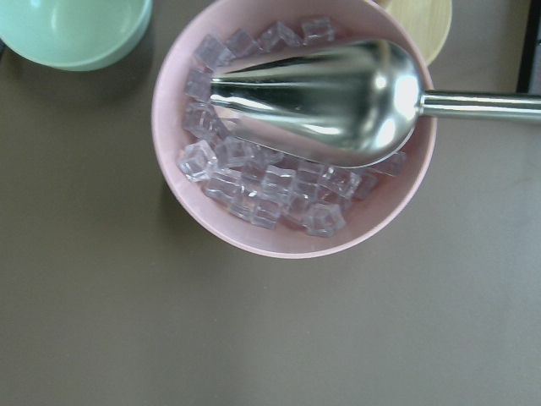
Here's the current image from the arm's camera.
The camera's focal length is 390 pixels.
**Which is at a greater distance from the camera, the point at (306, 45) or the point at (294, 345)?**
the point at (294, 345)

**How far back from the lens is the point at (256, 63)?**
~28.6 cm

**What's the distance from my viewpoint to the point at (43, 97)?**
~37.3 cm

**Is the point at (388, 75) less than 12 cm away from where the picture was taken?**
nope

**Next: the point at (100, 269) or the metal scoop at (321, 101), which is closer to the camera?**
the metal scoop at (321, 101)

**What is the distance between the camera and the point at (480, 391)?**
~37.0 cm

